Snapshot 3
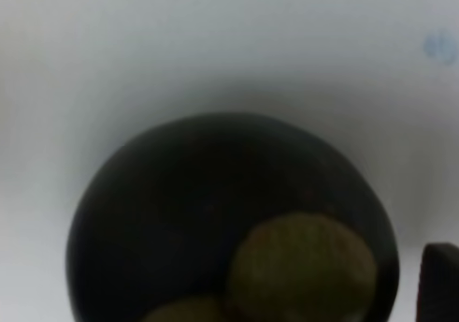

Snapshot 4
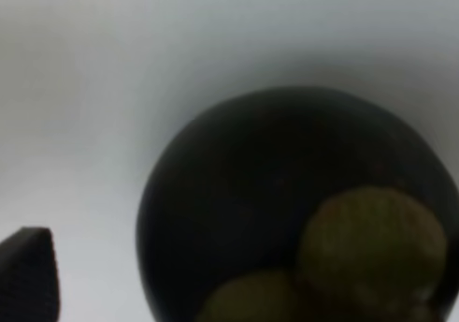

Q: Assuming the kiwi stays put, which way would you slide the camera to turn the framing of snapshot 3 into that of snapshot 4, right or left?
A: left
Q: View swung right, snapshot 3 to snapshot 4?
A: no
